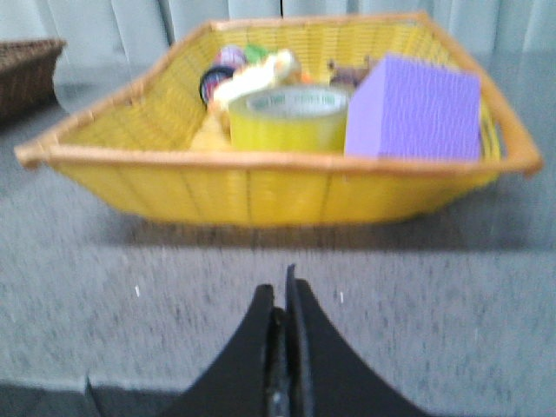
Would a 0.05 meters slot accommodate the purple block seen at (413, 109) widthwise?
No.
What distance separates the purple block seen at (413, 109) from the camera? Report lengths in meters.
0.246 meters.
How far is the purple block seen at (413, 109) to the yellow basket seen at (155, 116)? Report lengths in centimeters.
24.0 centimeters.
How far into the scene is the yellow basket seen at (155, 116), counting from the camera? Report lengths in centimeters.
39.2 centimeters.
